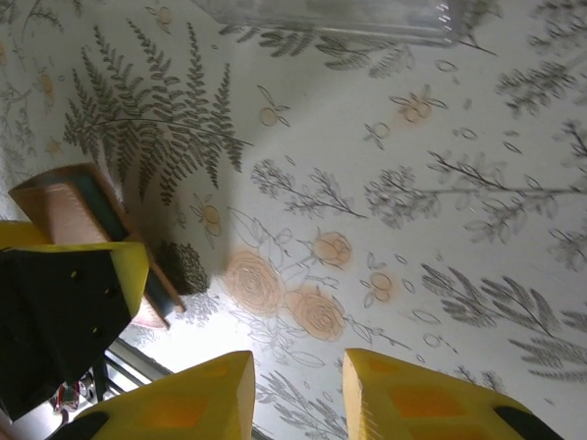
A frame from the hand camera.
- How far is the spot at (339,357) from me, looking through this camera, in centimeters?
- About 19.3 centimeters.
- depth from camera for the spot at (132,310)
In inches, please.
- 7.1 inches or so.
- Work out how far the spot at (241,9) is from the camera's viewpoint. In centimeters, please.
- I'd estimate 15.9 centimeters.
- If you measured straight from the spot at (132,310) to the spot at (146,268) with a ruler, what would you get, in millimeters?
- About 26 millimeters apart.
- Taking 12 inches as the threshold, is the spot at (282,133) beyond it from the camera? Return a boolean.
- False
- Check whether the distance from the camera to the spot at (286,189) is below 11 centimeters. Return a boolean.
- False
